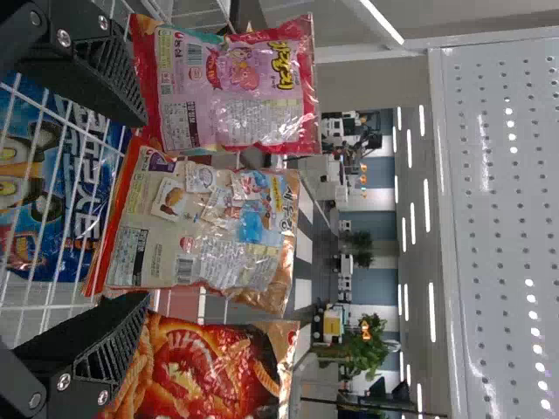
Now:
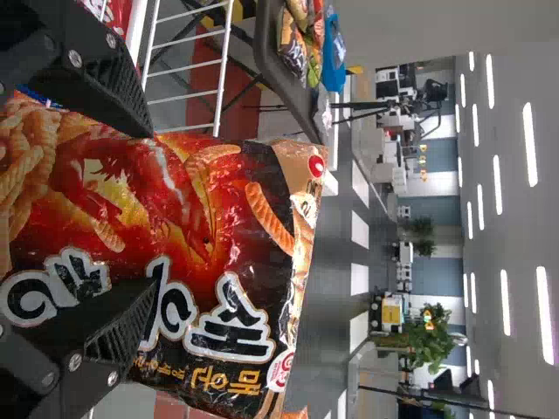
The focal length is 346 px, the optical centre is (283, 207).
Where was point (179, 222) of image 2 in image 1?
[219, 394]
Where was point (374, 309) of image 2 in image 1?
[316, 321]
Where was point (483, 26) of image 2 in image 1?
[410, 88]
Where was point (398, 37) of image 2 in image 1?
[341, 90]
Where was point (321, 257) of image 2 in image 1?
hidden
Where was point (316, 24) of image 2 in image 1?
hidden
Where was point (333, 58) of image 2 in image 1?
hidden
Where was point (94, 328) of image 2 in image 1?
on the gripper
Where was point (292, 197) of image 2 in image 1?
[276, 369]
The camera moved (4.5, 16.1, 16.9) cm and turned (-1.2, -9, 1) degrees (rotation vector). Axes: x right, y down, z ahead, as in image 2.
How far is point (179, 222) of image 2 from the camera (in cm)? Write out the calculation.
In image 1: (219, 394)
Lens distortion: small
With the camera's turn undone = (219, 394) rotated by (1.2, 9, -1) degrees = (278, 383)
Parallax in y = 383 - 222 = 161 px
Pixels from centre = 383 - 207 = 176 px
Depth = (focal length * move down - pixels from centre * move ahead) / parallax = (346 * 16.1 - 176 * 16.9) / 161 = (5570.6 - 2974.4) / 161 = 2596.2 / 161 = 16.1 cm
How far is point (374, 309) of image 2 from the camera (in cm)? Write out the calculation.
In image 1: (316, 321)
Lens distortion: small
With the camera's turn undone = (316, 321) rotated by (1.2, 9, -1) degrees = (374, 315)
Parallax in y = 315 - 309 = 6 px, too small to triangulate
Estimated depth ~ 665.9 cm
